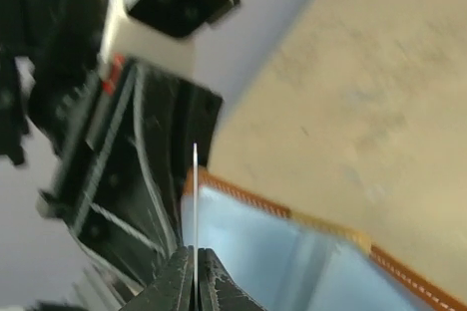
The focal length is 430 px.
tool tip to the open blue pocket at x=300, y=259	35mm.
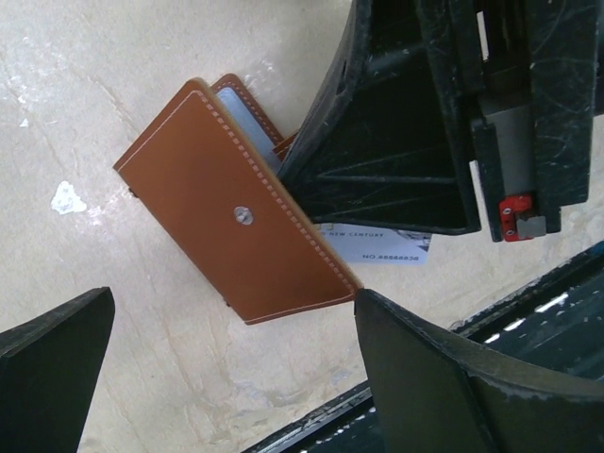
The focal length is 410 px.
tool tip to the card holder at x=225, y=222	38mm.
